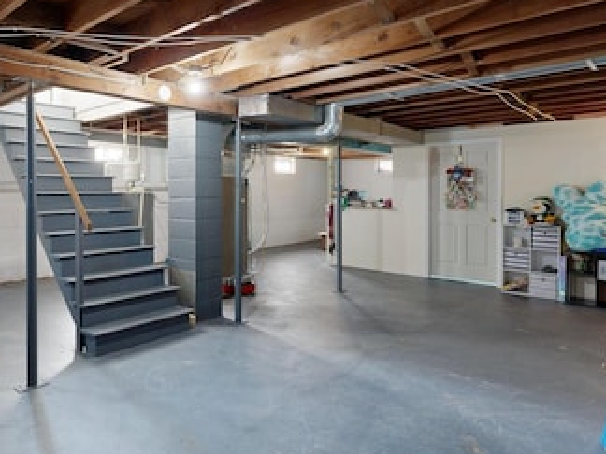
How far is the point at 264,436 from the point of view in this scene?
2.64 m

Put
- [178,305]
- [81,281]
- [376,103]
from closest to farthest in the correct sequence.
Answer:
[81,281]
[178,305]
[376,103]

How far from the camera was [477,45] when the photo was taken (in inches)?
128

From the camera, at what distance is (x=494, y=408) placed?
10.7 ft

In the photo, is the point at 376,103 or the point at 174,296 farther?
the point at 376,103

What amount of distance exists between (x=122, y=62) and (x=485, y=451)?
133 inches

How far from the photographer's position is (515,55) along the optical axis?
3633mm

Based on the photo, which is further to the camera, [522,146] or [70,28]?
[522,146]

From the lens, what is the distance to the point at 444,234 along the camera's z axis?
7.67 metres

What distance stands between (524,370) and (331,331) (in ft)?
4.88

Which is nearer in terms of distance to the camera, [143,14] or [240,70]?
[143,14]

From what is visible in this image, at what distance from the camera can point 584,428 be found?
3106mm

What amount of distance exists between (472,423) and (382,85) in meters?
2.87

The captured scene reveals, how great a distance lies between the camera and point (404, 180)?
7.83m

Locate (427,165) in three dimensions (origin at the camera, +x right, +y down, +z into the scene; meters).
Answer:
(1.77, -0.96, 7.60)

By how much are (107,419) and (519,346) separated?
3.45 metres

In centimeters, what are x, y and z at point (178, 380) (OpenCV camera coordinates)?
(-88, 105, 325)

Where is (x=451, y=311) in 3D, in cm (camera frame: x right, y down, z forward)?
(153, 89, 569)

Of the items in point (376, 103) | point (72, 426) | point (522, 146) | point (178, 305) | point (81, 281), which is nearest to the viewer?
point (72, 426)

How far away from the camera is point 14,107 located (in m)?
4.57

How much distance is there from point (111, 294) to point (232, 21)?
8.18 feet

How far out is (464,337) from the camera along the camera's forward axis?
4723mm

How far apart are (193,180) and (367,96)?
6.29 ft
